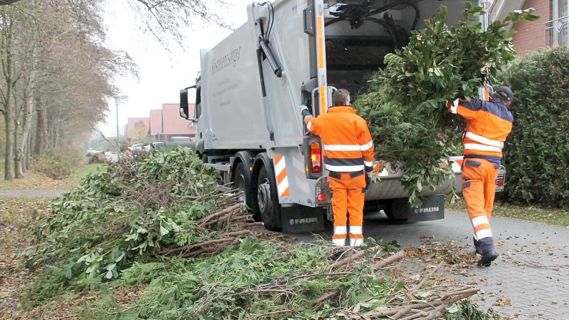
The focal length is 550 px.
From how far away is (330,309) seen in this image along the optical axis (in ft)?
10.6

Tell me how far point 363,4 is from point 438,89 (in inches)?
77.3

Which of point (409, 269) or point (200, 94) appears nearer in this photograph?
point (409, 269)

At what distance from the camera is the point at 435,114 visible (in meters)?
5.60

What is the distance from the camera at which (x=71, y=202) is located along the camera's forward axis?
714 centimetres

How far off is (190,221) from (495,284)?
9.64ft

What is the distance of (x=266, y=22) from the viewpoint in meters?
6.98

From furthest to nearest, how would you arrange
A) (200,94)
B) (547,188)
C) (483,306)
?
(200,94) → (547,188) → (483,306)

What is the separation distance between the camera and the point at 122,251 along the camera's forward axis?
5.36 metres

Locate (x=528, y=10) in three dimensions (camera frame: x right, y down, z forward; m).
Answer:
(2.40, -1.47, 5.30)

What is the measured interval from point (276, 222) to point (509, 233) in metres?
3.01

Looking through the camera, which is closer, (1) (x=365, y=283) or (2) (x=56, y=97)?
(1) (x=365, y=283)

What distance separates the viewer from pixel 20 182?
20045 mm

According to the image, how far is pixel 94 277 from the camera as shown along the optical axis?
204 inches

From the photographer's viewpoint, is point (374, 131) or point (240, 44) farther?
point (240, 44)

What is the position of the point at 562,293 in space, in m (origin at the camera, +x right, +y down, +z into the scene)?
(2.27, 1.09, 4.45)

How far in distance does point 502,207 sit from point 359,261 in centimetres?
620

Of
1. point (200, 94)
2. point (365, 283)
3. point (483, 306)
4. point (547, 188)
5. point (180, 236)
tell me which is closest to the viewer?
point (365, 283)

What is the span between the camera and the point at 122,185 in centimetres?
688

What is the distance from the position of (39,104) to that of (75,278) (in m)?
24.4

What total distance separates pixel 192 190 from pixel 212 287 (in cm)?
292

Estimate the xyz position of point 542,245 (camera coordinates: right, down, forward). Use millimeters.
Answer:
(2960, 975, 6235)

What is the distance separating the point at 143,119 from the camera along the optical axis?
223 feet
